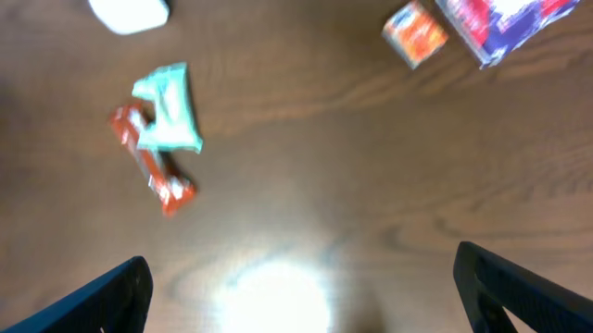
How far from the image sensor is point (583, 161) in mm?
419

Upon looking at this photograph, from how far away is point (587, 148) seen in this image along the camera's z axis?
419mm

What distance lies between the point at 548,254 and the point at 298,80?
1.410 feet

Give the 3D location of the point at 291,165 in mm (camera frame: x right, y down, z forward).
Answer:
(-3, 0, 443)

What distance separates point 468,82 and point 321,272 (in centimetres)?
34.8

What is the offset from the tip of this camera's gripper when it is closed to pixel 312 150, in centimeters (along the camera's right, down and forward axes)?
(2.8, -5.7, 34.7)

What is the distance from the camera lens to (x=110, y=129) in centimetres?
46.1

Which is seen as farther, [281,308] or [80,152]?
[80,152]

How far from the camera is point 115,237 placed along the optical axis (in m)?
0.453

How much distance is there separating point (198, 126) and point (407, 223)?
338 mm

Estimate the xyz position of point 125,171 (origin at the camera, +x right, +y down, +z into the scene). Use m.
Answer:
(-0.257, 0.010, 0.457)

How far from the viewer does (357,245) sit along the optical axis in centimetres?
43.2

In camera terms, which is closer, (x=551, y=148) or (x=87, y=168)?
(x=551, y=148)

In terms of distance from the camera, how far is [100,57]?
0.468m

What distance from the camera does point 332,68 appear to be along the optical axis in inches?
17.57

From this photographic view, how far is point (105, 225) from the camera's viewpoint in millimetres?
454

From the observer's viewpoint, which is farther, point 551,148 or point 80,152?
point 80,152

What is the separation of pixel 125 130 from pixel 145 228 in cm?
14.9

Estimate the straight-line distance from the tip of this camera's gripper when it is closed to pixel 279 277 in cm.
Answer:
36.5

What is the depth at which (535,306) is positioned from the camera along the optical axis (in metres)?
0.064

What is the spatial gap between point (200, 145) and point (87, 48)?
0.244 metres

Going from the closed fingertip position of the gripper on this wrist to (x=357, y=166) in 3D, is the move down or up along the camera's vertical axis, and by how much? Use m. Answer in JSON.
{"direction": "up", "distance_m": 0.034}

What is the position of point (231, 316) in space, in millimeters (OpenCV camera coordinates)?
(-92, 222, 437)

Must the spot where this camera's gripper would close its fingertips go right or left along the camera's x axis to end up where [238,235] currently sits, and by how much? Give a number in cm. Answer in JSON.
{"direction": "left", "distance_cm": 8.1}

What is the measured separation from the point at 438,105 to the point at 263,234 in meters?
0.316
